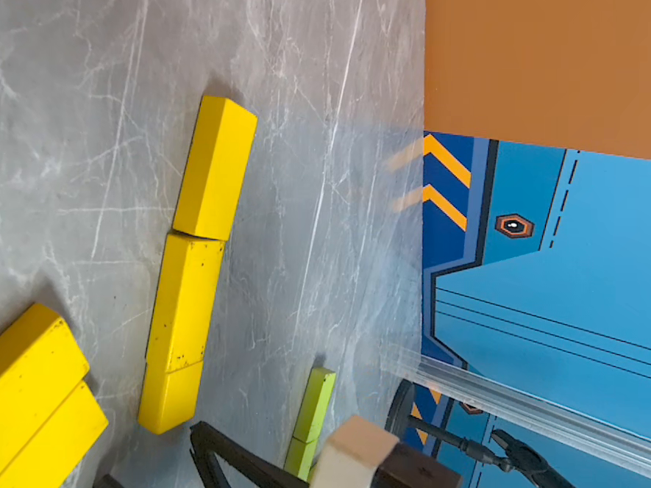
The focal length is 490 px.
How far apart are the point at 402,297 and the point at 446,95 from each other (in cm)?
27.1

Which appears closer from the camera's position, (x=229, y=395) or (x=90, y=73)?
(x=90, y=73)

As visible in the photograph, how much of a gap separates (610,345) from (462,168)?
35.6cm

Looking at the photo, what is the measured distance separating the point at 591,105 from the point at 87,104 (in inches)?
19.48

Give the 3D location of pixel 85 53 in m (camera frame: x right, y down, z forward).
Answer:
(-0.082, -0.062, 0.157)

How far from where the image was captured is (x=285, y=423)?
1.383 ft

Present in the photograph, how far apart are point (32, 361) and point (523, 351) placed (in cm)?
87.8

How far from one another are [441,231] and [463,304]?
6.76 inches

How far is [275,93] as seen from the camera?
0.280m

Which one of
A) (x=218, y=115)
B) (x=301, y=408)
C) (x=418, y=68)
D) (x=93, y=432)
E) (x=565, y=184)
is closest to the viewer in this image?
(x=93, y=432)

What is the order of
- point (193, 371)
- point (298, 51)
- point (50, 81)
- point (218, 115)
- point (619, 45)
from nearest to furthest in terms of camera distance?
point (50, 81), point (218, 115), point (193, 371), point (298, 51), point (619, 45)

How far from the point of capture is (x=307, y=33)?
0.300 meters

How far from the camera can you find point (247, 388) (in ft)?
1.106

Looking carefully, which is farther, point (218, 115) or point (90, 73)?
point (218, 115)

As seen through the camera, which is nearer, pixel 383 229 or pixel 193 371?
pixel 193 371

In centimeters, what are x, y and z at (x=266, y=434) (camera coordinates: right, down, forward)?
(-4.9, 14.1, 38.7)

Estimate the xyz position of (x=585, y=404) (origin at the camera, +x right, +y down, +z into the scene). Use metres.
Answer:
(0.424, 0.256, 0.949)

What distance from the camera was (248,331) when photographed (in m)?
0.320

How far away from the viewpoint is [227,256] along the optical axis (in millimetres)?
274

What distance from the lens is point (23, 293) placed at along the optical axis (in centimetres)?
15.5

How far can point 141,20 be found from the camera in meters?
0.177

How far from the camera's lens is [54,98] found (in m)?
0.149

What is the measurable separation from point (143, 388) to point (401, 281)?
50.0 centimetres
